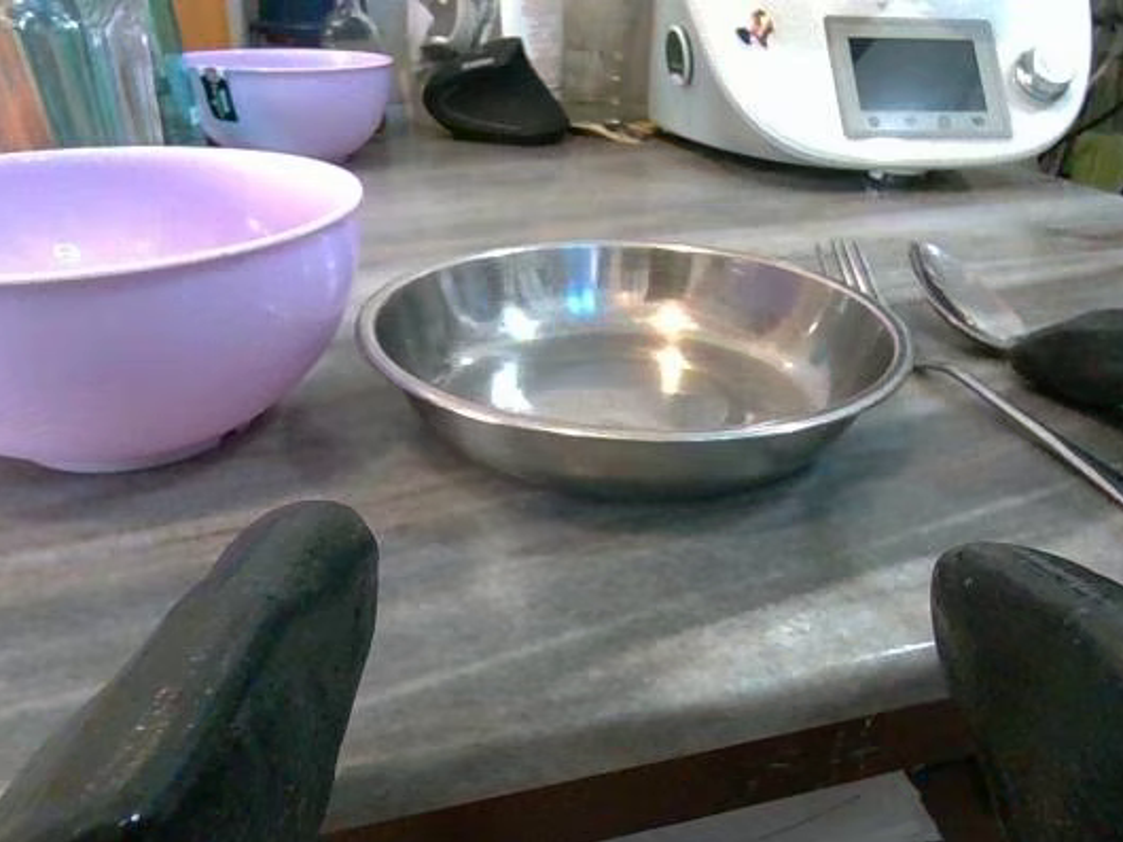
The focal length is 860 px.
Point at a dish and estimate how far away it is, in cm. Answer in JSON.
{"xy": [632, 361], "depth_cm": 28.5}
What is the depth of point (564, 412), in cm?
26.1
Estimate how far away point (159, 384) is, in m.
0.195
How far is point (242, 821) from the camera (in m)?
0.065
